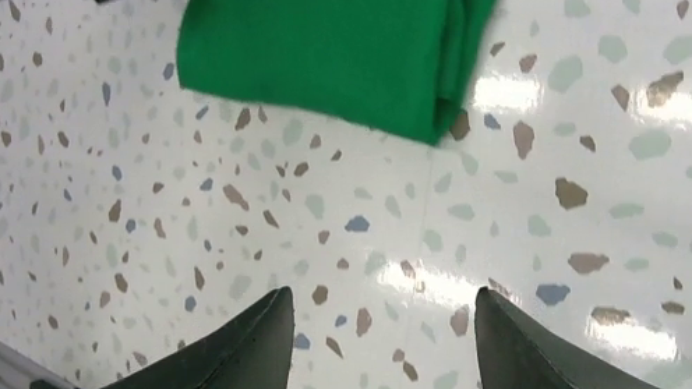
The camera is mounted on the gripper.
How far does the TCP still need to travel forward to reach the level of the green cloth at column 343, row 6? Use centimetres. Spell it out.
Twenty-five centimetres.
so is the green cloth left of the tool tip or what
Yes.
